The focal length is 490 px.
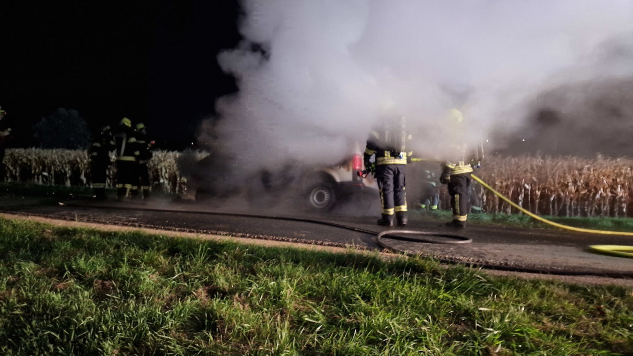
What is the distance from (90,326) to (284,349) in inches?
42.7

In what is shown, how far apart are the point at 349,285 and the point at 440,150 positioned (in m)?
4.64

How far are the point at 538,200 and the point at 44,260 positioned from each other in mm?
8874

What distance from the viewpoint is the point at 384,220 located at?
7.12 metres

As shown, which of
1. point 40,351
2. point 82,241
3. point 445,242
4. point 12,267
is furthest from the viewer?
point 445,242

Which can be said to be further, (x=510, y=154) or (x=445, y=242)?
(x=510, y=154)

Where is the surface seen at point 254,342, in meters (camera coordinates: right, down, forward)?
(-0.31, 0.82, 2.44)

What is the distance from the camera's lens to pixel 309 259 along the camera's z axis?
12.9 ft

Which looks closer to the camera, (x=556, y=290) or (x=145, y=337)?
(x=145, y=337)

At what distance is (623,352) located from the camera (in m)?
2.44

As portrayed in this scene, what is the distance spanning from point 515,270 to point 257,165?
6.16m

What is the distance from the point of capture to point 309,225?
6840 mm

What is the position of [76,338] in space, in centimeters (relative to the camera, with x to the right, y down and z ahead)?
(-123, 82, 250)

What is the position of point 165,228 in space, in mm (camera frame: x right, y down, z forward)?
(-1882, 632, 6082)

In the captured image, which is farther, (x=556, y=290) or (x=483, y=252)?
(x=483, y=252)

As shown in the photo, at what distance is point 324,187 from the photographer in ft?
28.9

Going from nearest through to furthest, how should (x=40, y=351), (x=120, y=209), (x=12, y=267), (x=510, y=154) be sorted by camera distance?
(x=40, y=351), (x=12, y=267), (x=120, y=209), (x=510, y=154)

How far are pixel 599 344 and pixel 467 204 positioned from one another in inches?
206

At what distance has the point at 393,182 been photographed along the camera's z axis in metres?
7.11

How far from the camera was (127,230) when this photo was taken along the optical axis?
5625mm

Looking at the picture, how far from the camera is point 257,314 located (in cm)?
269

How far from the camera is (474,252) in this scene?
192 inches

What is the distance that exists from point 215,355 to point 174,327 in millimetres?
366
